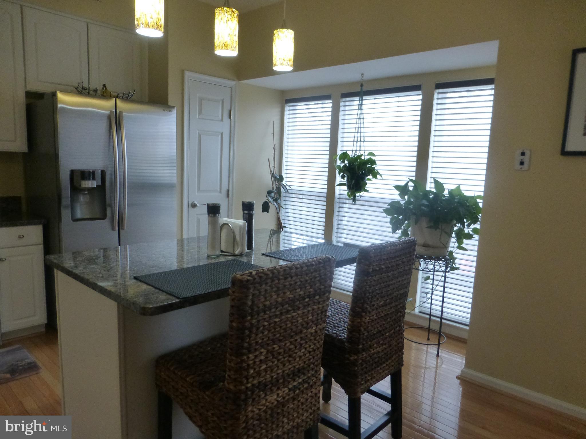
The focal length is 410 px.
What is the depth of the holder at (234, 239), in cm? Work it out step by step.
Endpoints: (232, 219), (232, 255)
Real span ≈ 17.8 cm
Span in pixels = 255 - 219 = 36 px
Distance from the camera = focal length × real span / span in pixels = 410 × 17.8 / 36 = 202.7 cm
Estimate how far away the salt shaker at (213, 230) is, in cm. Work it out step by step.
Endpoints: (214, 203), (213, 257)
Real span ≈ 25.0 cm
Span in pixels = √((214 - 213)² + (257 - 203)²) = 54 px
Distance from the camera = focal length × real span / span in pixels = 410 × 25.0 / 54 = 189.8 cm
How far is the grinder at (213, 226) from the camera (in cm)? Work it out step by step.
Endpoints: (214, 202), (213, 256)
Real span ≈ 25.1 cm
Span in pixels = √((214 - 213)² + (256 - 202)²) = 54 px
Distance from the camera = focal length × real span / span in pixels = 410 × 25.1 / 54 = 190.6 cm
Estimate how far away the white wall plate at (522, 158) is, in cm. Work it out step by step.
Endpoints: (523, 149), (522, 170)
Real span ≈ 12.0 cm
Span in pixels = √((523 - 522)² + (170 - 149)²) = 21 px
Distance from the camera = focal length × real span / span in pixels = 410 × 12.0 / 21 = 234.3 cm
